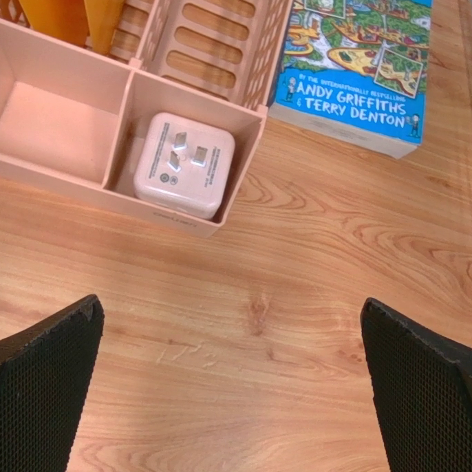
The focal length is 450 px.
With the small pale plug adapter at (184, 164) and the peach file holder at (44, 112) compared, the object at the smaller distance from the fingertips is the small pale plug adapter.
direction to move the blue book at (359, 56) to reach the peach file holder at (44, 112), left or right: left
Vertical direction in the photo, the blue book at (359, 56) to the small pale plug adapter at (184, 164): down.
